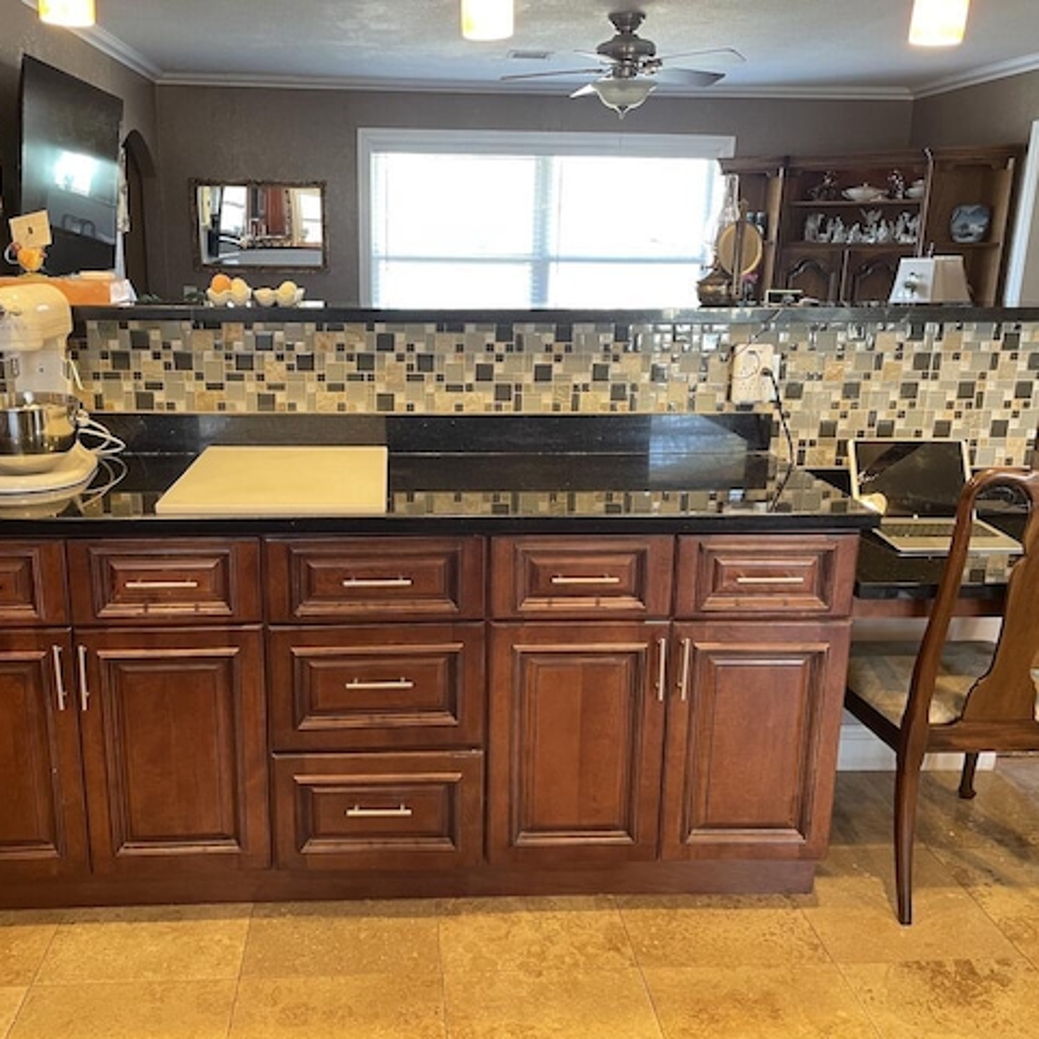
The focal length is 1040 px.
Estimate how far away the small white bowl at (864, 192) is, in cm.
638.9
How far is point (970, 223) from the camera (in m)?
5.91
